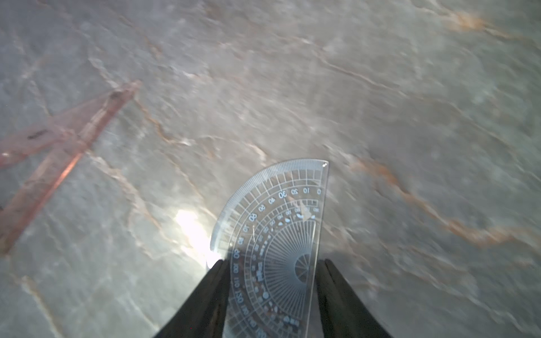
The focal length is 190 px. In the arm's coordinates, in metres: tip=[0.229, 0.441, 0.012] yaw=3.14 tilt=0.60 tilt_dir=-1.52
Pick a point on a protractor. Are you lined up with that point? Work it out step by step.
Protractor: pixel (265, 234)
Spot straight below the gripper: (272, 271)
Gap right in the picture: about -0.004 m
Gap up in the picture: about 0.017 m
Picture right, in the arm's axes = (cos(yaw), sin(yaw)) = (cos(3.14), sin(3.14)) = (-1.000, 0.002)
Picture up, in the arm's axes = (-sin(yaw), cos(yaw)) = (-0.002, -1.000)
Move = gap right * picture right + gap up * picture up = -0.004 * (-1.000, 0.002) + 0.017 * (-0.002, -1.000) = (0.004, -0.017) m
New position = tip + move = (0.229, 0.441) + (0.004, -0.017) = (0.233, 0.424) m
Length of the move = sqrt(0.004^2 + (-0.017)^2) = 0.017 m
Lined up (within 0.02 m)? 0.017 < 0.02, so yes
